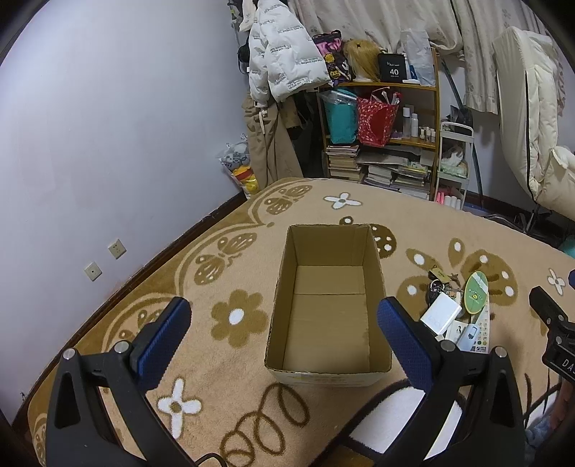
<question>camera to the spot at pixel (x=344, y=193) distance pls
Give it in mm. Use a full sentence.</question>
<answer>The camera is separated from the spot at pixel (x=344, y=193) by 664 mm.</answer>
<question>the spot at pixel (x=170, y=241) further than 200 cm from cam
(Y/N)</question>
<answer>N.</answer>
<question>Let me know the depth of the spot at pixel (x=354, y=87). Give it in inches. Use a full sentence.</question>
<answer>The camera sees the spot at pixel (x=354, y=87) at a depth of 38.6 in.</answer>
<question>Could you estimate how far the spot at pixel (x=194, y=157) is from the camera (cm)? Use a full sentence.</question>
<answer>Along the camera's viewing axis, the spot at pixel (x=194, y=157) is 123.7 cm out.</answer>
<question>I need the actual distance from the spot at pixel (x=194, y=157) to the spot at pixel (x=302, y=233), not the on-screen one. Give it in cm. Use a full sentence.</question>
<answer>The distance separating the spot at pixel (x=194, y=157) and the spot at pixel (x=302, y=233) is roughly 113.3 cm.</answer>
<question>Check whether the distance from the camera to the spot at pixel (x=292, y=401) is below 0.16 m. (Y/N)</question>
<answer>N.</answer>
